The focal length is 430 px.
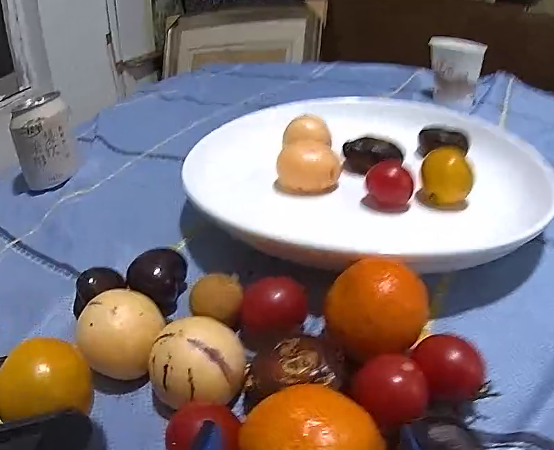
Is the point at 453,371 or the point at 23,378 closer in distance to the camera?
the point at 23,378

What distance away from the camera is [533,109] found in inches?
20.55

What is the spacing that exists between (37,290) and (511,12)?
1.41m

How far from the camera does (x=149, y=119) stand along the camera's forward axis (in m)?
0.53

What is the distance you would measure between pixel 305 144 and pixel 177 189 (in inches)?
4.55

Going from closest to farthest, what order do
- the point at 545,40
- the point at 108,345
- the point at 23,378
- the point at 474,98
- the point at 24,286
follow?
the point at 23,378
the point at 108,345
the point at 24,286
the point at 474,98
the point at 545,40

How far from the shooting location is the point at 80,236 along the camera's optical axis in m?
0.30

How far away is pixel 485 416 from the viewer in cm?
14.7

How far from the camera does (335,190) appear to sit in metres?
0.30

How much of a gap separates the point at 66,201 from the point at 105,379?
229 millimetres

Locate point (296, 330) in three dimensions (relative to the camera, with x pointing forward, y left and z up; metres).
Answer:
(0.188, -0.009, -0.047)

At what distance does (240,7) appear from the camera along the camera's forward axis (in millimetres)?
1523

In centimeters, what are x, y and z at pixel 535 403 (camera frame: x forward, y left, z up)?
(14.6, -11.0, -7.1)

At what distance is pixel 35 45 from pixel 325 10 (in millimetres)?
979

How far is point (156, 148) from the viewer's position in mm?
437

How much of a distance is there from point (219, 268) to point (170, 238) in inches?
2.07

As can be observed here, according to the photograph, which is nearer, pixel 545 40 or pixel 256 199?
pixel 256 199

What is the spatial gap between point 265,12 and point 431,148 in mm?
1323

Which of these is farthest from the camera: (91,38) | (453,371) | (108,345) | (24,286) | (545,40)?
(91,38)

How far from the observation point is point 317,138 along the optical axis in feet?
1.04

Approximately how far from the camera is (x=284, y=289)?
0.628 feet

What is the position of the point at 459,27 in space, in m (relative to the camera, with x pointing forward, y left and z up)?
(1.186, -0.551, 0.665)

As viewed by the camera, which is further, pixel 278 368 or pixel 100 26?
pixel 100 26
